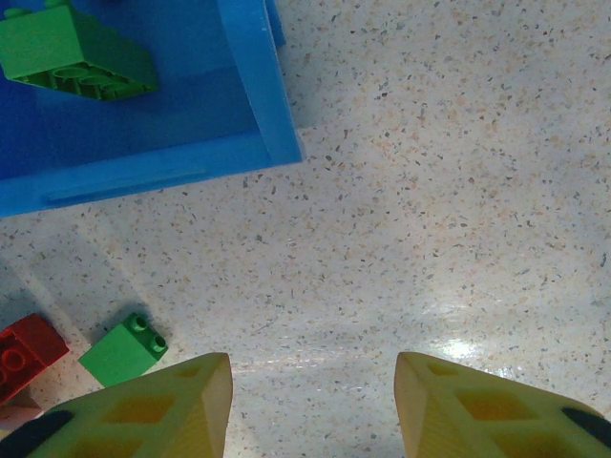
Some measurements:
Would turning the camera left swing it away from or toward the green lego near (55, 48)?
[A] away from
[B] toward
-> [B]
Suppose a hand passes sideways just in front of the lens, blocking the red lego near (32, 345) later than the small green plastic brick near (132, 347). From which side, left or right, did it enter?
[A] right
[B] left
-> [A]
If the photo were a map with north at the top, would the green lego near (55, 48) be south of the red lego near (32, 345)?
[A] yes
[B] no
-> [B]
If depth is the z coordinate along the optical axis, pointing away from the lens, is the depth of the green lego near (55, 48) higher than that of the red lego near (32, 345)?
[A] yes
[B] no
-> [B]
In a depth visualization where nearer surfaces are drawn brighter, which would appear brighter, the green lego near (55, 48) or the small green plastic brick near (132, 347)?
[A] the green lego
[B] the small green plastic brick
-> [A]
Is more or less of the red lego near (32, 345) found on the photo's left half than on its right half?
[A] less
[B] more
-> [B]
